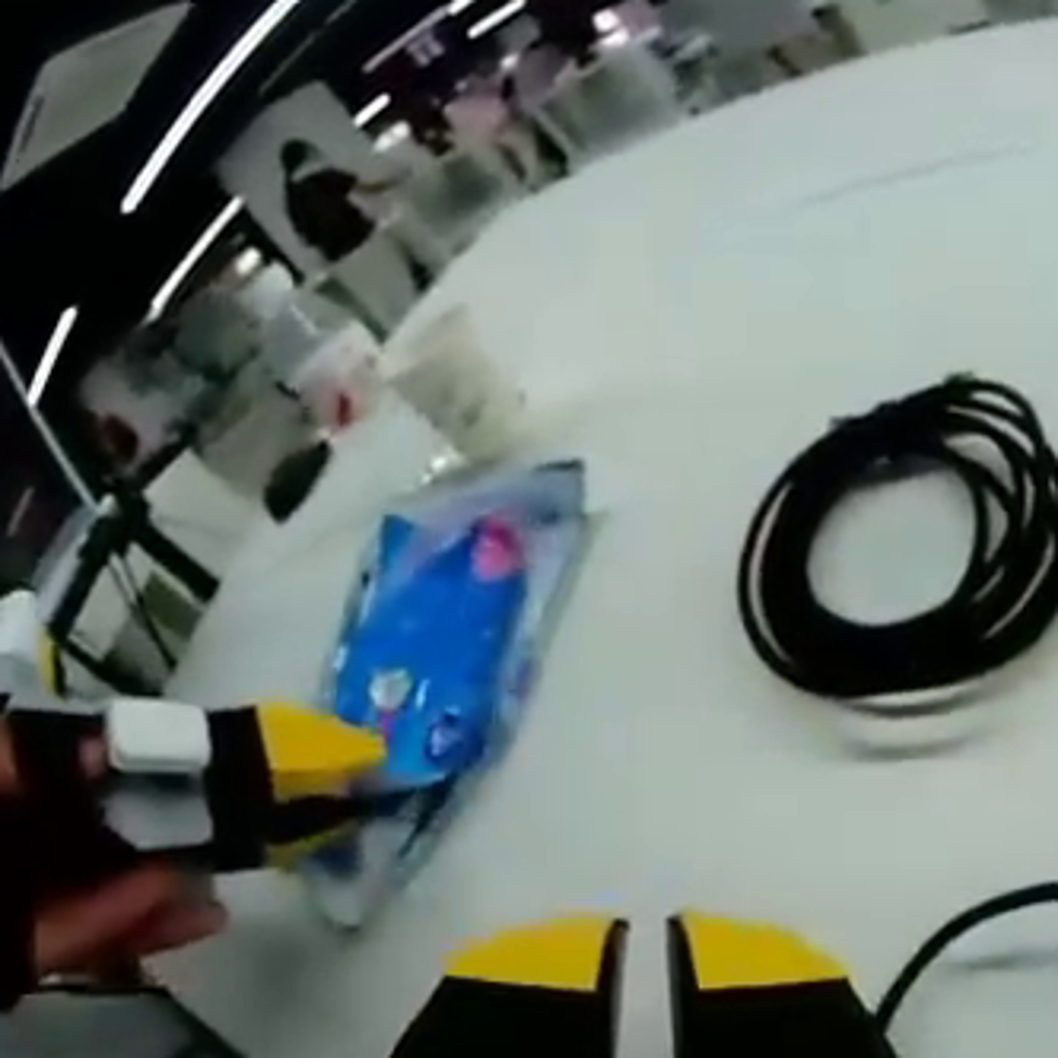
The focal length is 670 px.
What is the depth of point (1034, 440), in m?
0.173
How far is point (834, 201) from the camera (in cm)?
40.0
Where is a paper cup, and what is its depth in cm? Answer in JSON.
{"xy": [452, 386], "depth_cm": 34.7}
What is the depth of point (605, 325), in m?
0.443
